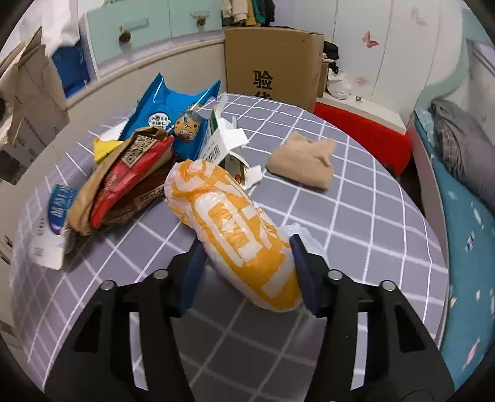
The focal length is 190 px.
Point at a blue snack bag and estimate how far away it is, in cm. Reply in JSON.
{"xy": [173, 114], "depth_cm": 14.5}
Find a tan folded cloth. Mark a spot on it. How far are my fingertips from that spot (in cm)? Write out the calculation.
Where the fingertips would meet: pixel (250, 243), depth: about 12.9 cm
Tan folded cloth: pixel (303, 161), depth: about 16.2 cm
Ahead = object depth - fingertip depth = 16.2 - 12.9 = 3.3 cm
Right of the fingertips: about 4.7 cm
Down from the fingertips: about -6.3 cm
Distance = sqrt(ahead^2 + right^2 + down^2) = sqrt(3.3^2 + 4.7^2 + (-6.3)^2) = 8.5 cm
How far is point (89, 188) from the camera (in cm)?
10.1
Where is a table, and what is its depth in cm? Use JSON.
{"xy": [371, 216], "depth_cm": 14.6}
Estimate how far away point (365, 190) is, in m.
0.166
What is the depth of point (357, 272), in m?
0.116
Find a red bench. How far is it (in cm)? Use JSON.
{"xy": [362, 130], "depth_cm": 105.7}
